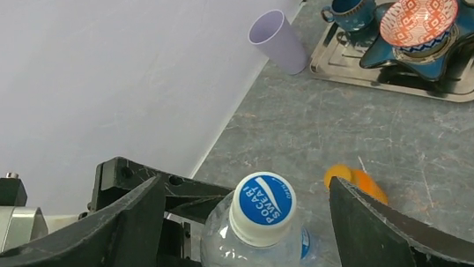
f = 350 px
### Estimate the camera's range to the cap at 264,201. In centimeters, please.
16.2 cm

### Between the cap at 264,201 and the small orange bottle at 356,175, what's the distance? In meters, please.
0.323 m

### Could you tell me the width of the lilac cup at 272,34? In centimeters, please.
7.3 cm

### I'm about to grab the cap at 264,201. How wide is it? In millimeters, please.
29 mm

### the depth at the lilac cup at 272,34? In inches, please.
28.7 in

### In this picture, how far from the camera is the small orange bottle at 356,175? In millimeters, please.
456 mm

